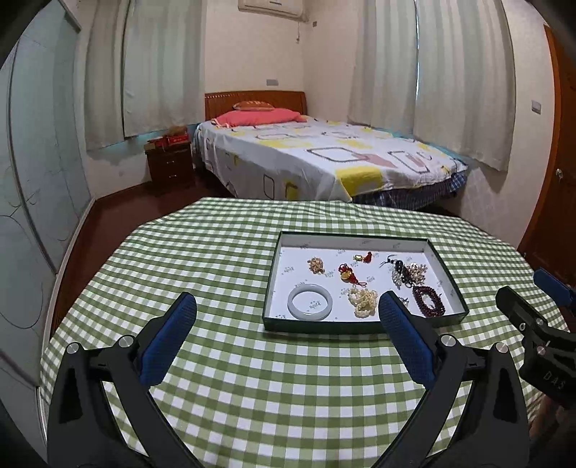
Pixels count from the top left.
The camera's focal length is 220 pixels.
Between the green-and-white checked cloth near 230,259 and the red-and-gold charm near 347,274, the distance is 22 cm.
Compared with the shallow dark-green tray near 364,327, the bed near 324,162 is farther from the lens by 48 cm.
Taking depth into account, the nightstand near 169,166 and the shallow dark-green tray near 364,327 are 216 cm apart.
Out of the green-and-white checked cloth near 230,259 and the nightstand near 169,166, closest to the camera is the green-and-white checked cloth.
